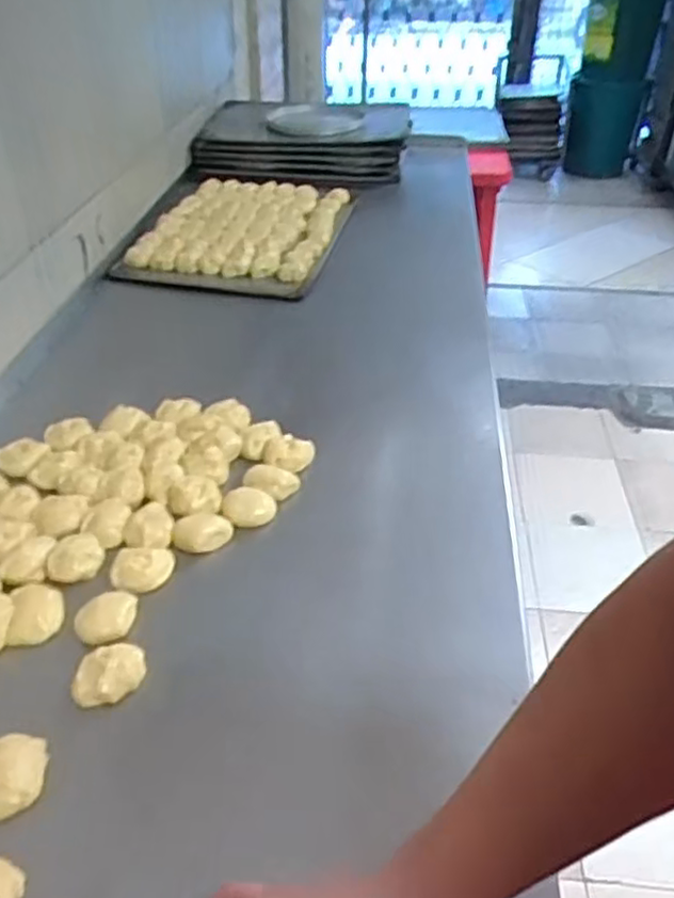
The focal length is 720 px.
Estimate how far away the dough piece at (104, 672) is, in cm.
57.3
